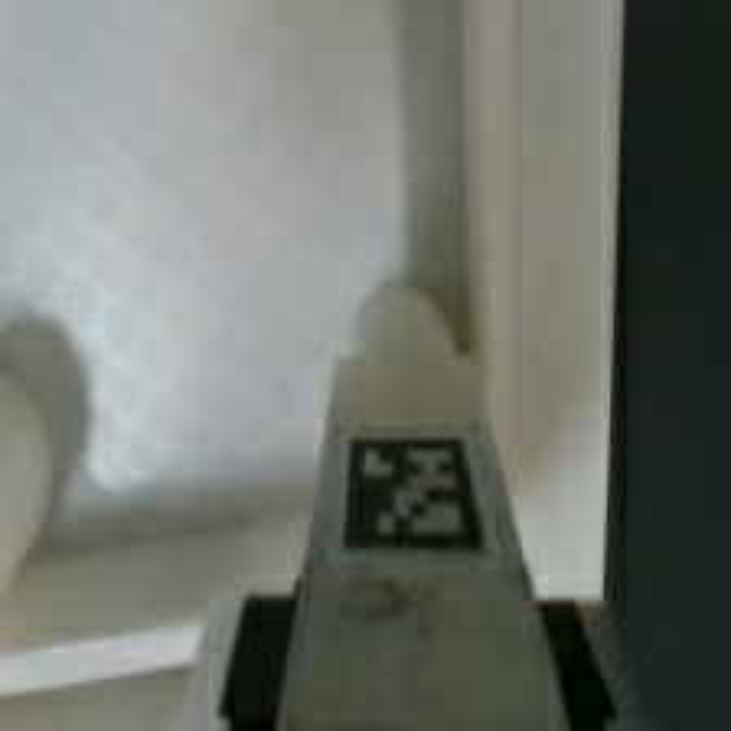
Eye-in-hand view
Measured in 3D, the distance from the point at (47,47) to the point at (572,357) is 5 in.
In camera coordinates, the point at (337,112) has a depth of 5 in.
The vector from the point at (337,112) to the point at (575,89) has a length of 2 in.
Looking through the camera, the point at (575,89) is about 4 in away.
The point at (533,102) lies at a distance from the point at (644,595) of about 4 in.
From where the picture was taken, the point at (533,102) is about 4 in away.
